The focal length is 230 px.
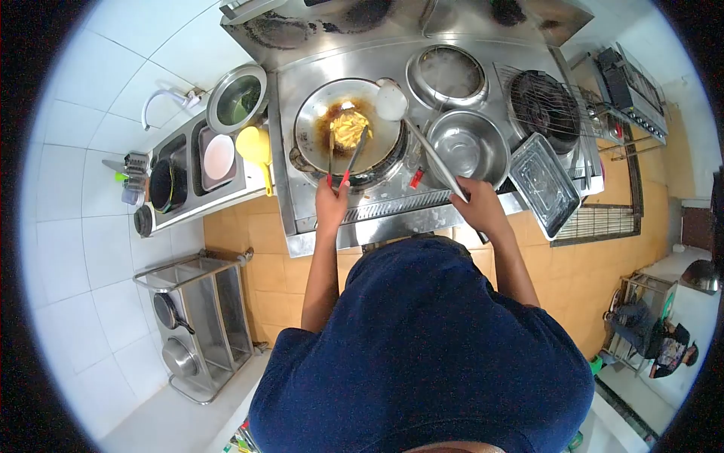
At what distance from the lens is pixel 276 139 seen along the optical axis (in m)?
0.725

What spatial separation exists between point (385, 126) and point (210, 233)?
166.3cm

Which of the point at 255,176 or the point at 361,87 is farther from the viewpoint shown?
the point at 255,176

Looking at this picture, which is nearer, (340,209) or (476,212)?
(476,212)

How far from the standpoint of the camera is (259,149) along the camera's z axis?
2.360 feet

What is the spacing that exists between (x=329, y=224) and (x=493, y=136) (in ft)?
1.978

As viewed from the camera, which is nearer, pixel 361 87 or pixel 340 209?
pixel 340 209

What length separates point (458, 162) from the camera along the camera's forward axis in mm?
748

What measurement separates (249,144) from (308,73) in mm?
365

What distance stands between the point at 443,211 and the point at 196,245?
1.921 meters

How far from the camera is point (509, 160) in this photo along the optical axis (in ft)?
2.082

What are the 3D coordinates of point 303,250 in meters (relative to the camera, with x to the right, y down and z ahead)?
(-0.242, 0.083, 0.748)

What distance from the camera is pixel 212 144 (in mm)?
873

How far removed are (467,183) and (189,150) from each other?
1.228 metres

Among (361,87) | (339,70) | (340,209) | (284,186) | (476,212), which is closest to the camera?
(476,212)

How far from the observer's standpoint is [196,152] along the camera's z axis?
857 mm

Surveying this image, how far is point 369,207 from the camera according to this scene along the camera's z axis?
77.3 centimetres

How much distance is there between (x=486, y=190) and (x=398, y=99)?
0.383 m

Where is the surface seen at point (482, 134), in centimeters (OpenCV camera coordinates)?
(37.5, -31.8, 70.3)

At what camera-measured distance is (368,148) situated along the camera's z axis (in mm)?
717

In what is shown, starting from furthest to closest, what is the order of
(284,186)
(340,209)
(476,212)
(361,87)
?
(284,186) → (361,87) → (340,209) → (476,212)

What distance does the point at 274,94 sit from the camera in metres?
0.711

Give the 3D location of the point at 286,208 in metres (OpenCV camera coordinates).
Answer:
(-0.310, -0.061, 0.761)
